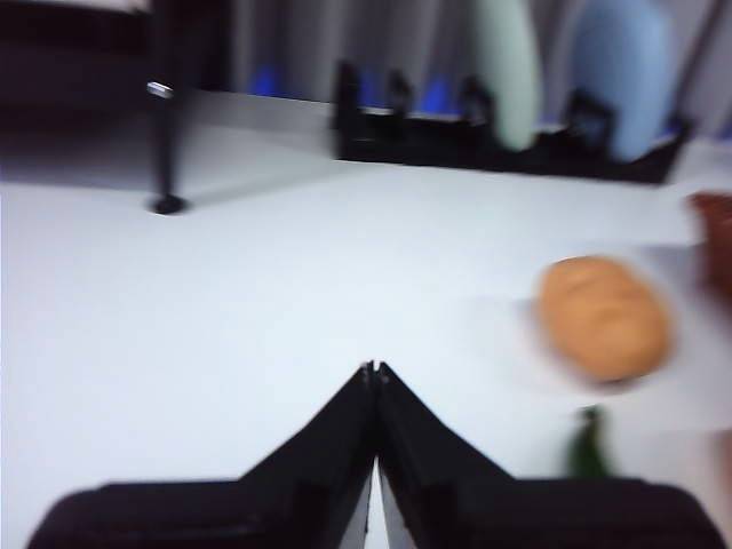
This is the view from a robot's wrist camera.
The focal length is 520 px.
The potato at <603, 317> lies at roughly 278 mm from the camera.
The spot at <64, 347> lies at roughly 277 mm from the camera.
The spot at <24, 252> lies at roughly 341 mm from the camera.
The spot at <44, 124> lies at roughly 519 mm from the camera.
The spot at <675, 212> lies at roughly 574 mm from the camera.
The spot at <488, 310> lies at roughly 364 mm from the camera.
